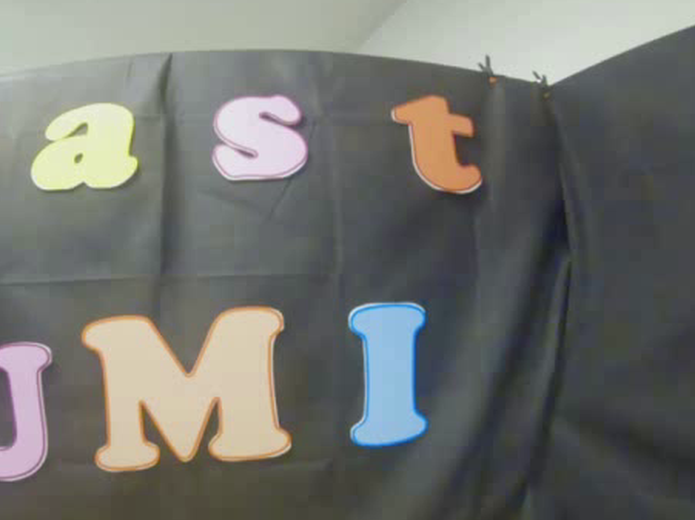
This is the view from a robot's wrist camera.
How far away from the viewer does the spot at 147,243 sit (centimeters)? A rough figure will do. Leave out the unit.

85

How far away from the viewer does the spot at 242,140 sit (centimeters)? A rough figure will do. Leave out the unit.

97

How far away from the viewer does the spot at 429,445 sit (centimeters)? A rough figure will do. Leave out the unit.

90

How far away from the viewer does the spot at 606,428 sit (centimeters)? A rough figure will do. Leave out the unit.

89

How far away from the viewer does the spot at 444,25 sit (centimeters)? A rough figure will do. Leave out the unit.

169

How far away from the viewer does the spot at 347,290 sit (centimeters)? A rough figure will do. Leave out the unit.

93

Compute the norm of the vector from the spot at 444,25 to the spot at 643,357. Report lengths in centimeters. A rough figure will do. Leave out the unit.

148

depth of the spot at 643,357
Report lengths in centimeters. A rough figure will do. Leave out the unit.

86

